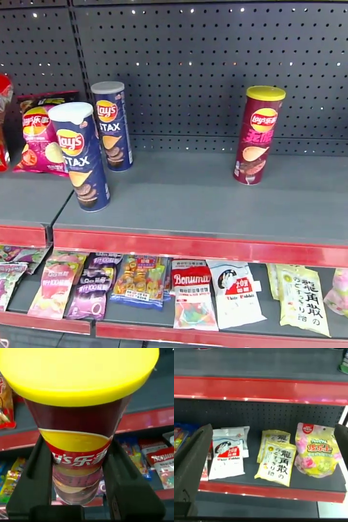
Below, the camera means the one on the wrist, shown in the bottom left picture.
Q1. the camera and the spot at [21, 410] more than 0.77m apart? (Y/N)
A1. N

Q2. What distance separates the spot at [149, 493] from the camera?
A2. It's about 7.3cm away.

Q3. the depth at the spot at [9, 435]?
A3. Approximately 39.0cm.

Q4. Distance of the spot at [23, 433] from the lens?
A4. The camera is 38.8cm from the spot at [23, 433].

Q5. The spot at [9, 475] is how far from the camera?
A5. Approximately 76.0cm.

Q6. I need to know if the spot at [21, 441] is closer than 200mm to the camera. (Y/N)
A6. N

